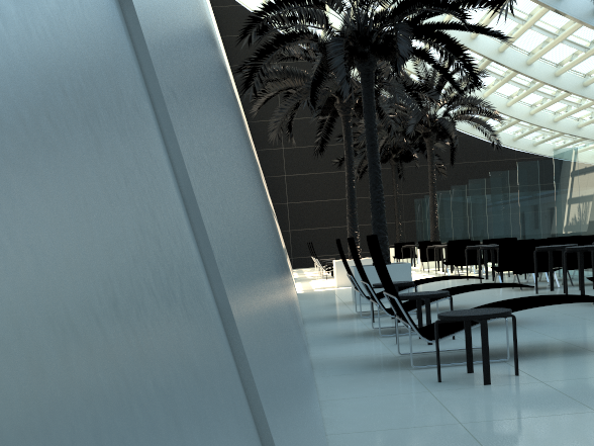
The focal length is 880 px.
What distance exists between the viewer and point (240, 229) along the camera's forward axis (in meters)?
2.60

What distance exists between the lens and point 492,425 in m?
4.93

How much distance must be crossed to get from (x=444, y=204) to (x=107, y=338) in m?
32.2

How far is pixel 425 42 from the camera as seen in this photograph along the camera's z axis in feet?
52.4

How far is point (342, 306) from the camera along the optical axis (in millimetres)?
14973

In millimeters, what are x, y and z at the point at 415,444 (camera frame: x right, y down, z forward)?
(639, 1188, 4619)

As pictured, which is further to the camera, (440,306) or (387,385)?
(440,306)

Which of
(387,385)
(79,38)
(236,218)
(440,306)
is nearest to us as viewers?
(79,38)

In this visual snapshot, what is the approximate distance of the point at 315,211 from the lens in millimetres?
40488

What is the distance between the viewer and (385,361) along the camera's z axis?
312 inches

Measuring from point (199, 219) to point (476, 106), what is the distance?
2756 centimetres

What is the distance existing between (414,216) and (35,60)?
40.3 meters

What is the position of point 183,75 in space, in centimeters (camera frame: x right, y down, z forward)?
(-26, -34, 215)

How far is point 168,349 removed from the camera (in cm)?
83

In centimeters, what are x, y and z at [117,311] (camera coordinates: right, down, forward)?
(-13, 7, 66)

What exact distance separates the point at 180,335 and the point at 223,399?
0.21 meters

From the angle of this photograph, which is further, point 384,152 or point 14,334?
point 384,152

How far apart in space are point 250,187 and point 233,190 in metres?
2.55

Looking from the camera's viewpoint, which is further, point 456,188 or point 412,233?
point 412,233

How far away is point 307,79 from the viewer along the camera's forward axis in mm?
20056

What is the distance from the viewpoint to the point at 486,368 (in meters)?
6.26

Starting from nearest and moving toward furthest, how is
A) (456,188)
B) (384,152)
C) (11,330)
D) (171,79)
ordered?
(11,330), (171,79), (456,188), (384,152)

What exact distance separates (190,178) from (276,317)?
1801 millimetres
